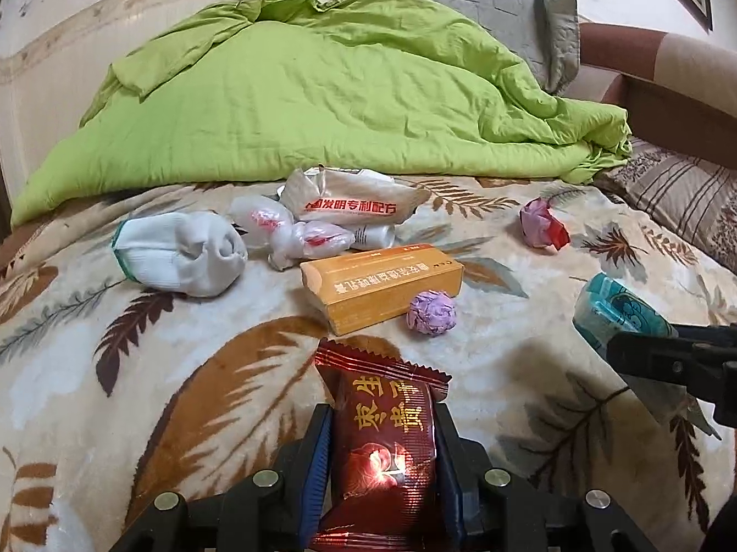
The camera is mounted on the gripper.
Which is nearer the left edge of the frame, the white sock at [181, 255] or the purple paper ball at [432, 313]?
the white sock
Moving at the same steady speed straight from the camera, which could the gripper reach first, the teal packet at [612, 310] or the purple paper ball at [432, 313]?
the teal packet
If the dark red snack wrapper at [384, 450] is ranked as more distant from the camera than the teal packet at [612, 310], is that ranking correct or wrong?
wrong
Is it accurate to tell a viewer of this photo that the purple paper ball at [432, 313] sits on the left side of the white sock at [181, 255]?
no
